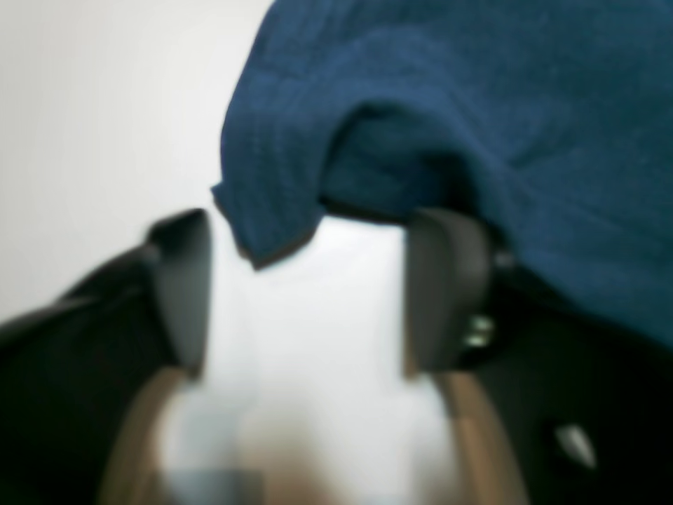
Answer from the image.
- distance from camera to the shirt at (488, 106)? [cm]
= 11.3
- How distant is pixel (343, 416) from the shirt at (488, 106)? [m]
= 0.099
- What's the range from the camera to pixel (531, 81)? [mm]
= 114
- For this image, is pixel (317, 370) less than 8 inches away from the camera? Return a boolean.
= true
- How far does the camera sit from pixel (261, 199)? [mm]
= 101
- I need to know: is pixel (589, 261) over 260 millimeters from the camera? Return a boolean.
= false
